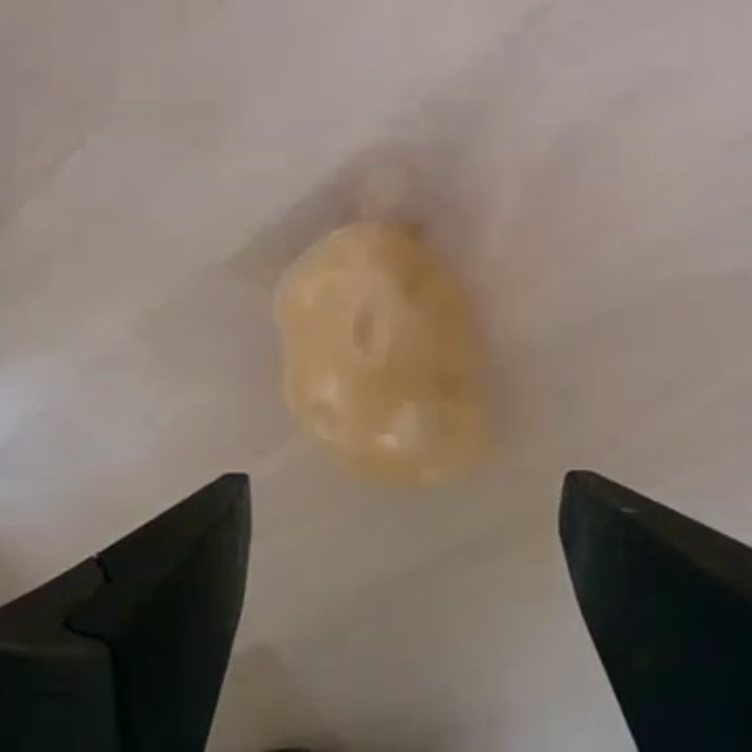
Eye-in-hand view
**How distant is the tan lumpy potato-like toy @ (383, 345) from the gripper fingertips, in inches? Just the number.**
1.4

